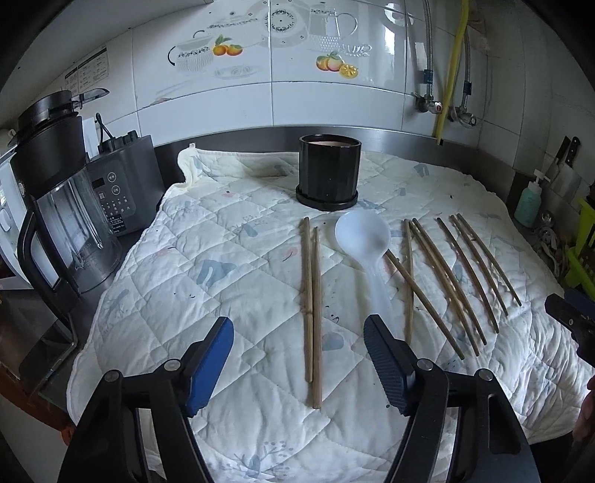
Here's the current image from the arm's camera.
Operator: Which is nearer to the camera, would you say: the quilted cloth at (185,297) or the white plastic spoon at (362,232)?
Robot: quilted cloth
